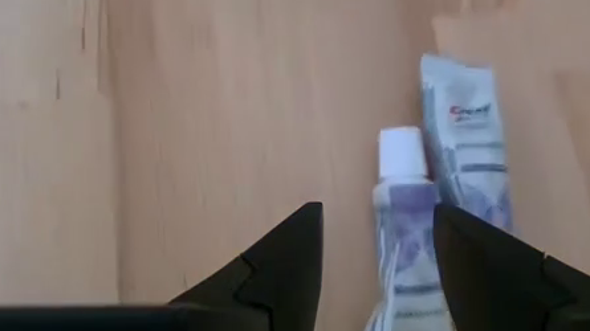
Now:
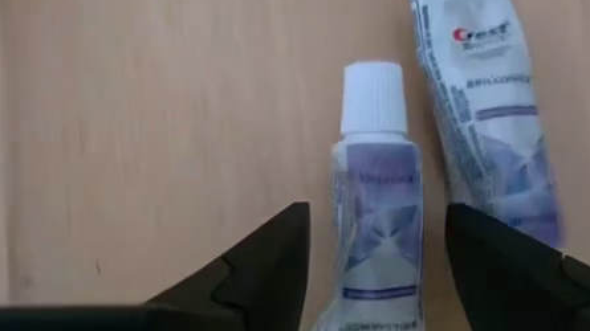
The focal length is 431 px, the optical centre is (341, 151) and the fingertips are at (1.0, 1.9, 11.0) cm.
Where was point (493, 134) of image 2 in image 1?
[472, 183]
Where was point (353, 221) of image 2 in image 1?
[396, 239]
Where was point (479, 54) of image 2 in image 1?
[467, 126]
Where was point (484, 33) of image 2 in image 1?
[472, 110]
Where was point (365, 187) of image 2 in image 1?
[403, 215]
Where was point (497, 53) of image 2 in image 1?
[480, 126]
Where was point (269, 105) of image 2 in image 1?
[314, 159]
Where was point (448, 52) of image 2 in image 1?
[445, 122]
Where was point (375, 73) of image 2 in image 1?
[403, 134]
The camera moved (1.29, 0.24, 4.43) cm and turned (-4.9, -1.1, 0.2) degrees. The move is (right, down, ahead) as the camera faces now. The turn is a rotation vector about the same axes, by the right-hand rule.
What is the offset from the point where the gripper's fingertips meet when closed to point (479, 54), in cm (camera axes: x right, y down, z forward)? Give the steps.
Same point in image 1: (467, 126)
Lens distortion: small
With the camera's turn undone = (467, 126) rotated by (4.9, 1.1, -0.2) degrees = (477, 88)
Shift in y = 88 - 54 = 34 px
Pixels from centre = 88 - 151 = -63 px
Depth = (focal length · move down - pixels from centre · move ahead) / shift = (431 · 0.24 - (-63) · 4.43) / 34 = (103.44 - (-279.09)) / 34 = 382.53 / 34 = 11.3 cm
Right of the camera = (x - centre x) · depth / focal length = (479 - 341) · 11.3 / 431 = 3.6 cm
Down from the camera = (y - centre y) · depth / focal length = (54 - 151) · 11.3 / 431 = -2.5 cm
Offset = (right, down, depth) - fingertips = (3.6, -2.5, 11.3) - (1.0, 1.9, 11.0) = (2.6, -4.4, 0.3) cm
Between the fingers? no
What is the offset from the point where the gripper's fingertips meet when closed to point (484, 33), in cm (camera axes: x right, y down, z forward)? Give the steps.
Same point in image 1: (472, 110)
Lens distortion: small
With the camera's turn undone = (472, 110) rotated by (4.9, 1.1, -0.2) degrees = (483, 72)
Shift in y = 72 - 33 = 39 px
Pixels from centre = 72 - 151 = -79 px
Depth = (focal length · move down - pixels from centre · move ahead) / shift = (431 · 0.24 - (-79) · 4.43) / 39 = (103.44 - (-349.97)) / 39 = 453.41 / 39 = 11.6 cm
Right of the camera = (x - centre x) · depth / focal length = (484 - 341) · 11.6 / 431 = 3.8 cm
Down from the camera = (y - centre y) · depth / focal length = (33 - 151) · 11.6 / 431 = -3.2 cm
Offset = (right, down, depth) - fingertips = (3.8, -3.2, 11.6) - (1.0, 1.9, 11.0) = (2.8, -5.1, 0.6) cm
Between the fingers? no
